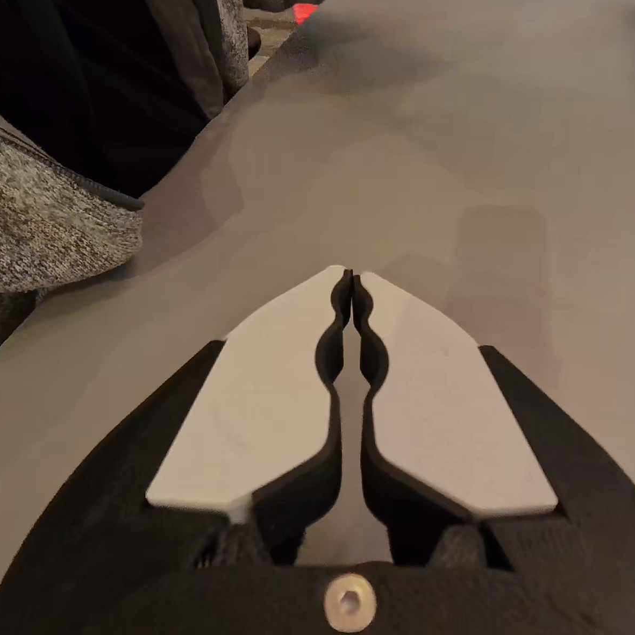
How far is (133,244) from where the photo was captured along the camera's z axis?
10.27 inches

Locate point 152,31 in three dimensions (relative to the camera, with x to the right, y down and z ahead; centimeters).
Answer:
(-11.0, -19.5, 29.4)

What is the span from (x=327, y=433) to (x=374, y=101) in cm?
34.7

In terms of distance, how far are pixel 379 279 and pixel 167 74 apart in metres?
0.281

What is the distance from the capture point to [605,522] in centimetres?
6.1

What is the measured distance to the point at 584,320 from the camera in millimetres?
208

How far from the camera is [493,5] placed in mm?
462

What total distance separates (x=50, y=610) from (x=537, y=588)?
0.059 meters

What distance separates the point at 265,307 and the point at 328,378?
0.93 inches

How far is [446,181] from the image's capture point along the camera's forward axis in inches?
11.16

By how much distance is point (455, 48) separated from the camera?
404 millimetres

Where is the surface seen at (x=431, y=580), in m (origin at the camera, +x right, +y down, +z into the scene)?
(0.014, 0.032, 0.053)

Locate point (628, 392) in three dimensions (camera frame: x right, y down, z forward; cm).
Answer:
(13.9, 3.3, 18.4)

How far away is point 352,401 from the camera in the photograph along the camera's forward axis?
0.643 feet

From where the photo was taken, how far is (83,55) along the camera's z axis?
10.29 inches

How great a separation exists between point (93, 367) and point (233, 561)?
188 millimetres

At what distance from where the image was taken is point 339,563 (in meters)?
0.159
